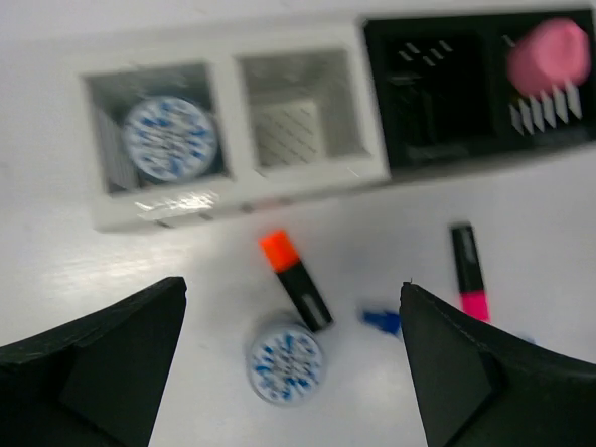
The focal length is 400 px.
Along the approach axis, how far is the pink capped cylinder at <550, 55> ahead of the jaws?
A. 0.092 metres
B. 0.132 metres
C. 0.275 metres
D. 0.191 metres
D
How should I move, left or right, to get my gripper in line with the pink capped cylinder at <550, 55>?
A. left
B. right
B
